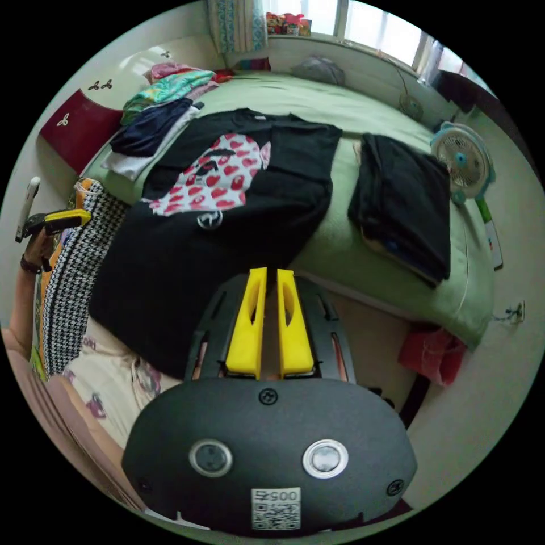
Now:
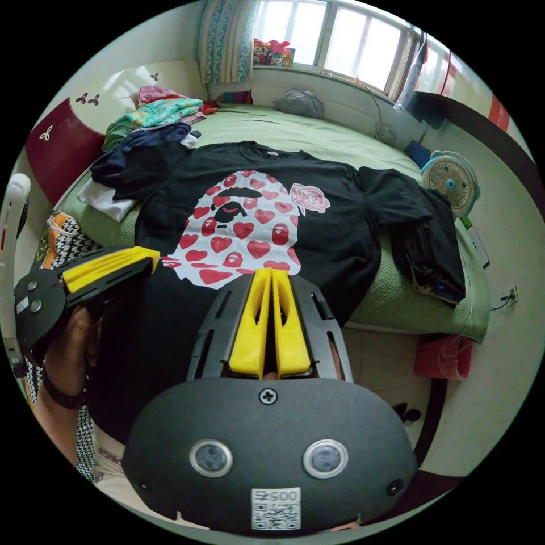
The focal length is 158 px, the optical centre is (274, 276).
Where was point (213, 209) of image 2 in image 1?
[196, 167]
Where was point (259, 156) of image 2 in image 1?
[247, 121]
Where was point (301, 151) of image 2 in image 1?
[290, 114]
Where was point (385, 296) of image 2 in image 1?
[331, 245]
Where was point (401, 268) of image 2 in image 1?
[354, 220]
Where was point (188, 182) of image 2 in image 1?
[185, 148]
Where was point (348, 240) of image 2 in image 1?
[297, 188]
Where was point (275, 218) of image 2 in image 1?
[238, 172]
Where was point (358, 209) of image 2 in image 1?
[323, 163]
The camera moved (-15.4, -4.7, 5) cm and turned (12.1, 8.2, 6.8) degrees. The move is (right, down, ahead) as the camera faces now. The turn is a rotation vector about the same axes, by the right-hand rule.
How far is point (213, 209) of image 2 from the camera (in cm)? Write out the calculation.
In image 1: (196, 167)
Lens distortion: too large to triangulate
Depth by eye ≈ 29.2 cm
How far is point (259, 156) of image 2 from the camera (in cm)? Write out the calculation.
In image 1: (247, 121)
Lens distortion: too large to triangulate
Depth by eye ≈ 39.3 cm
